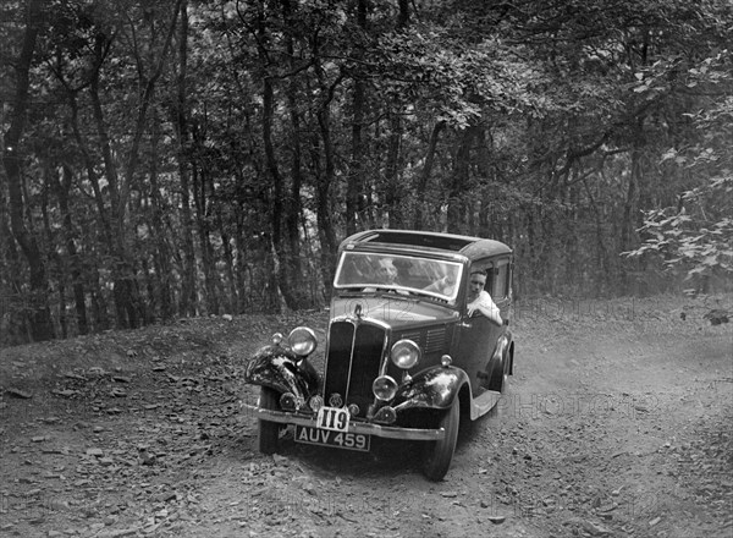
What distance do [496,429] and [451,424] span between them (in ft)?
6.95

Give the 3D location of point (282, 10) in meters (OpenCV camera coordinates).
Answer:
(-1.39, -4.28, 11.78)

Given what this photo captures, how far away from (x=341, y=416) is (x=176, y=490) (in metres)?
1.47

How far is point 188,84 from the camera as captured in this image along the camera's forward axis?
15688 millimetres

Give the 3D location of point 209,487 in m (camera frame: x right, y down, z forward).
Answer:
(-1.27, 1.77, 5.77)

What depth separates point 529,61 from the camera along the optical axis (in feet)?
45.6

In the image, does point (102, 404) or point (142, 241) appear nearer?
point (102, 404)

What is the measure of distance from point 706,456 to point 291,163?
37.0 feet

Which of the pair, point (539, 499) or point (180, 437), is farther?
point (180, 437)

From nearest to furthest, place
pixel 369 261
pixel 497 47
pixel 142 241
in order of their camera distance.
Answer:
pixel 369 261 < pixel 497 47 < pixel 142 241

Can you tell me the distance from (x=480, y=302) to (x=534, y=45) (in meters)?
9.44

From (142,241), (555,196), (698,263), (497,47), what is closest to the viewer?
(698,263)

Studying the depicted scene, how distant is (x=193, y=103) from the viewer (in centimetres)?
1551

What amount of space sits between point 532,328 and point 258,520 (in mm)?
9756

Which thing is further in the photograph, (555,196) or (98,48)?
(555,196)

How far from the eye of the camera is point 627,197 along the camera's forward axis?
2064cm

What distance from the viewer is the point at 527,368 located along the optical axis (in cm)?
1112

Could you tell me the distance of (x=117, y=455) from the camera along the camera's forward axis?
6840 millimetres

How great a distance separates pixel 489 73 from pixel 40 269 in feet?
29.7

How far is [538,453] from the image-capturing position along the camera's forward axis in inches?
296

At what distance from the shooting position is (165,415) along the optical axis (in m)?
8.12

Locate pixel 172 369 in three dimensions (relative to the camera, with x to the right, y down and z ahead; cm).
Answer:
(-262, 136, 963)

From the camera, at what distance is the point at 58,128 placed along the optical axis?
50.2 ft
